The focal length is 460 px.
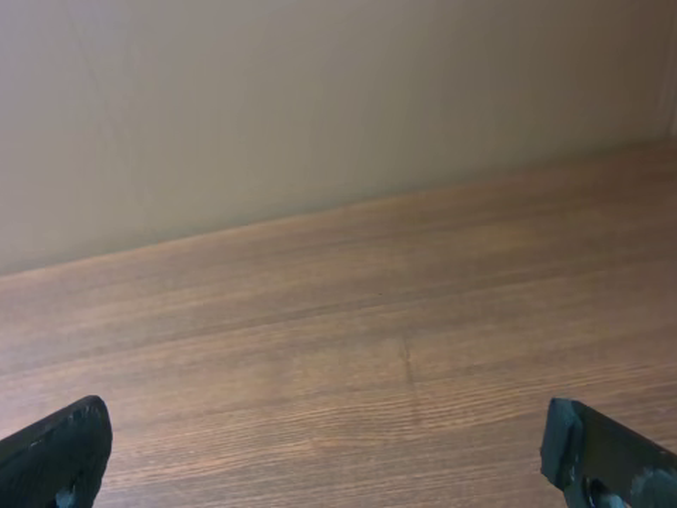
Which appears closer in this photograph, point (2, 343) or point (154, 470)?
point (154, 470)

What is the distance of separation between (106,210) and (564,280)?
57.7 cm

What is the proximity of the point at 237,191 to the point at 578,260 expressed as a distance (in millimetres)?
429

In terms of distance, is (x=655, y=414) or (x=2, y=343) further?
(x=2, y=343)

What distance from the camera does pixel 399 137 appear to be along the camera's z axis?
615mm

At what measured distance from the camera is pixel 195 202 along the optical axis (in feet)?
2.088

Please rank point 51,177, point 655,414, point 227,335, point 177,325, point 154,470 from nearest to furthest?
point 655,414 < point 154,470 < point 227,335 < point 177,325 < point 51,177

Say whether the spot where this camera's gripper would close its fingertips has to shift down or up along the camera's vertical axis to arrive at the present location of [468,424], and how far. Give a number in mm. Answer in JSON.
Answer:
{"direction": "down", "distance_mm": 78}

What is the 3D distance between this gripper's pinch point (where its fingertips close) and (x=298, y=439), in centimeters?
24.2

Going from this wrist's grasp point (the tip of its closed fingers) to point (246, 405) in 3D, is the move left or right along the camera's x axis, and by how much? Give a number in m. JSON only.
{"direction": "left", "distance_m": 0.070}

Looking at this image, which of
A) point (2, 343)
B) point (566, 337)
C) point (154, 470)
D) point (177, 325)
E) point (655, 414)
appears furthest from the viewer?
point (2, 343)

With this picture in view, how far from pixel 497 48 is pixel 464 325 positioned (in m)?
0.377

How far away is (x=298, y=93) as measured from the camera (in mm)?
576

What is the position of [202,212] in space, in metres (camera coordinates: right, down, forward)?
(-0.192, -0.059, 0.645)

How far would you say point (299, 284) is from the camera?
48.5 cm

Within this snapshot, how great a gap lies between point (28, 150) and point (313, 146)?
368mm

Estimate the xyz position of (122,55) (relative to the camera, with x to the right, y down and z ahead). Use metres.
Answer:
(-0.258, -0.236, 0.537)

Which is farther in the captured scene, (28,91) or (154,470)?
(28,91)

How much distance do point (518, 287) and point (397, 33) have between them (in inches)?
13.35

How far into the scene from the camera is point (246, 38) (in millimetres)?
540

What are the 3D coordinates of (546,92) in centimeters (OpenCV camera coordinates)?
(27.4, -21.3, 60.1)

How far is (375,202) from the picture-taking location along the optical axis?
62.6cm

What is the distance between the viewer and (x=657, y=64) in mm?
594

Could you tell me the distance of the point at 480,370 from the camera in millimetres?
341

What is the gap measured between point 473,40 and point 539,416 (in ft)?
1.495

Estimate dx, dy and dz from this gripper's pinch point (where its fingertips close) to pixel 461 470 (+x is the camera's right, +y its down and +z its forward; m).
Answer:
(0.076, 0.096, 0.181)

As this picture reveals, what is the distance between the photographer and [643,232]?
45.3 centimetres
